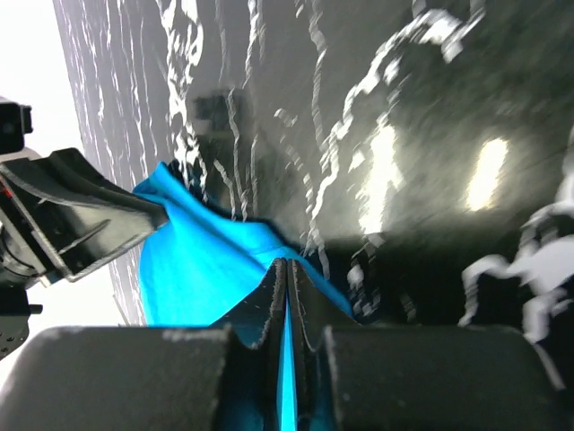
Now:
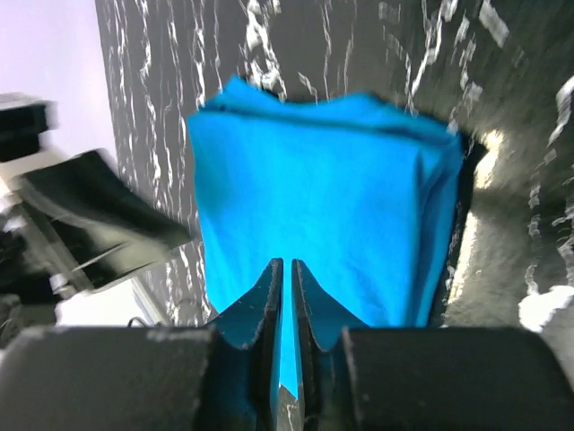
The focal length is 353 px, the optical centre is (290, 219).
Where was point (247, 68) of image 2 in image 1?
[174, 140]
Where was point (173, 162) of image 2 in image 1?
hidden
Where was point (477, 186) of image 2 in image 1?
hidden
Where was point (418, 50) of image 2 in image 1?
[316, 172]
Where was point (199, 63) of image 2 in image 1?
[138, 121]
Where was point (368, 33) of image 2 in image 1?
[269, 137]
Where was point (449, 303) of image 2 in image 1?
out of view
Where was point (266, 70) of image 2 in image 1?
[189, 147]
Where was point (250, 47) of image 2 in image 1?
[174, 118]
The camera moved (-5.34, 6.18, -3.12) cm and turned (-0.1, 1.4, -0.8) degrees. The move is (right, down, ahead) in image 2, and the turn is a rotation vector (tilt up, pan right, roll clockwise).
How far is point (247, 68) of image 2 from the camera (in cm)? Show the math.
In image 1: (174, 140)
Lens distortion: small
Corrected for the turn = (174, 140) rotated by (0.1, -1.4, 0.8) degrees = (165, 137)
Disparity in x = 165 − 247 = -82 px
Pixels from centre = 165 − 290 = -125 px
Depth = (focal length × move right − pixels from centre × move ahead) ÷ disparity = (353 × (-5.34) − (-125) × (-3.12)) ÷ (-82) = (-1885.02 − 390) ÷ (-82) = -2275.02 ÷ (-82) = 27.7 cm
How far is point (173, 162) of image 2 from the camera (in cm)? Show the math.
In image 1: hidden, so can't triangulate
Estimated depth ≈ 45.0 cm
